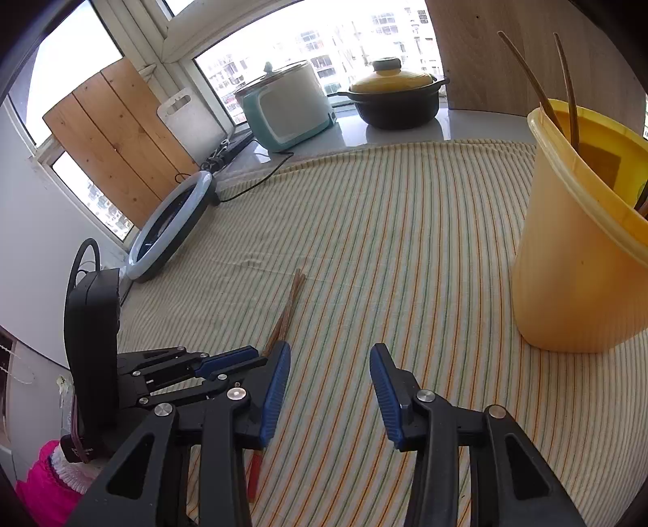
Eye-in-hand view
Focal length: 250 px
spatial distance the yellow-lidded pot @ (x=394, y=95) to the chopsticks @ (x=289, y=304) = 13.1 inches
camera-nearest of the teal rice cooker @ (x=287, y=108) and the yellow-lidded pot @ (x=394, y=95) = The yellow-lidded pot
distance camera to the chopsticks @ (x=289, y=304) = 9.0 inches
depth of pixel (x=304, y=457) = 6.0 inches
viewer distance to pixel (x=380, y=195) = 10.6 inches
pixel (x=136, y=194) range from camera = 16.6 inches
